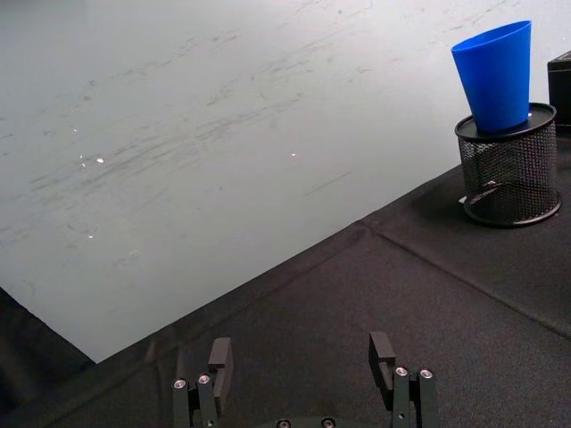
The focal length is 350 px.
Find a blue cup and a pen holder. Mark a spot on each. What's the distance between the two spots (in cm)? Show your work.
Blue cup: pixel (495, 77), depth ≈ 30.2 cm
Pen holder: pixel (510, 175), depth ≈ 32.8 cm
Offset across the image ≈ 8.8 cm
Depth offset = 32.8 - 30.2 = 2.6 cm
Straight-line distance = √(offset across the image² + depth offset²) = √(8.8² + 2.6²) = 9.2 cm
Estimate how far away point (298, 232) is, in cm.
75.8
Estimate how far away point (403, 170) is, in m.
0.791
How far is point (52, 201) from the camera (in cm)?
59.6
